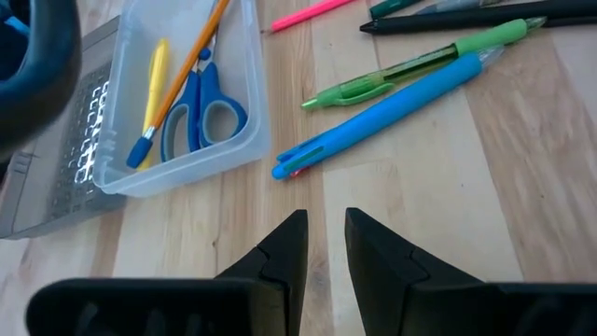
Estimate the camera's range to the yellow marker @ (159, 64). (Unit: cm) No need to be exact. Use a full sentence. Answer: The estimated depth of the yellow marker @ (159, 64) from the camera is 28 centimeters.
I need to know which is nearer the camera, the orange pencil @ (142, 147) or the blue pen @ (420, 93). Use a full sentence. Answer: Between the orange pencil @ (142, 147) and the blue pen @ (420, 93), the one more in the foreground is the blue pen.
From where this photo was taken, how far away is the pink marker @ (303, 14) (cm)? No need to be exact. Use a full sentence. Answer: In this image, the depth of the pink marker @ (303, 14) is roughly 24 centimeters.
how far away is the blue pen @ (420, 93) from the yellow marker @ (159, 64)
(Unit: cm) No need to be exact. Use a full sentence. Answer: The estimated distance from the blue pen @ (420, 93) to the yellow marker @ (159, 64) is 23 centimeters.
